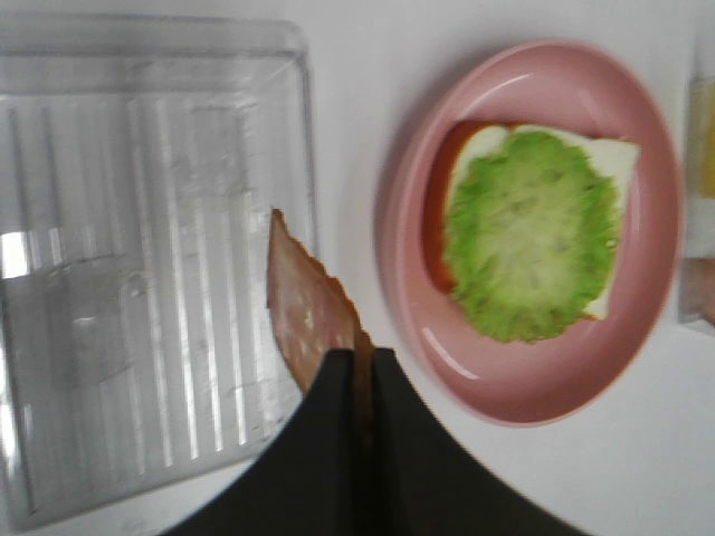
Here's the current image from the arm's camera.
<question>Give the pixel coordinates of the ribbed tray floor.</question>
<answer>(145,222)</answer>
